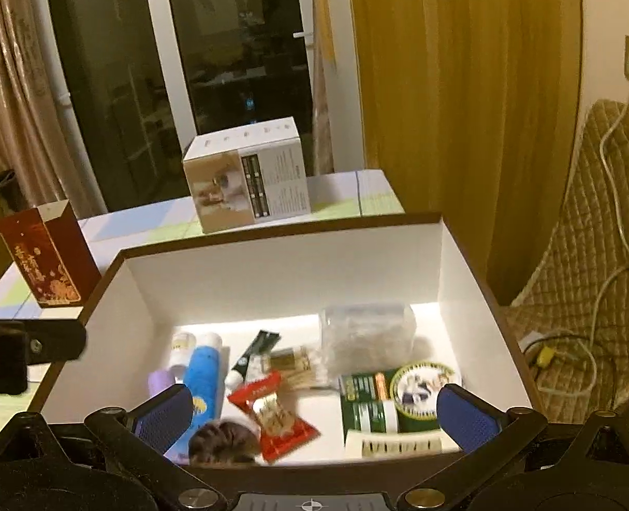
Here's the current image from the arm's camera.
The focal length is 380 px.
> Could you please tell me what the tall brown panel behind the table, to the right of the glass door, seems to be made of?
Wood or wood veneer
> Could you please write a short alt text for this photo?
A robot gripper faces an open white box of small household items beside a table with a checked cloth.
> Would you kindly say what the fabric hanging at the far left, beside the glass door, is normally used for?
Covering a window or door
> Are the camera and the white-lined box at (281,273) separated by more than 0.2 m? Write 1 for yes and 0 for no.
1
